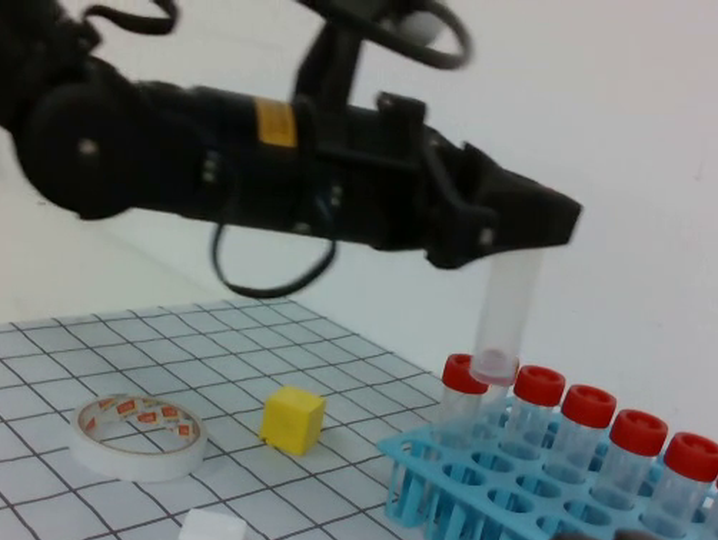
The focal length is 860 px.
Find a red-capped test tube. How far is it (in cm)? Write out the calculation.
Position in the image: (588, 408)
Endpoints: (556, 478), (597, 388)
Size in pixels = sqrt((597 - 556)^2 + (478 - 388)^2) = 99 px
Real size: about 6.1 cm
Distance = focal length * real size / size in pixels = 860 * 6.1 / 99 = 53.0 cm
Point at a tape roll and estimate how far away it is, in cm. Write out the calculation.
Position in the image: (112, 461)
Endpoints: (72, 432), (204, 446)
Size in pixels = sqrt((204 - 72)^2 + (446 - 432)^2) = 133 px
Real size: about 8.7 cm
Distance = focal length * real size / size in pixels = 860 * 8.7 / 133 = 56.3 cm
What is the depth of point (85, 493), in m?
0.524
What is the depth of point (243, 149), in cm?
38.2
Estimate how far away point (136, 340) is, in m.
0.768
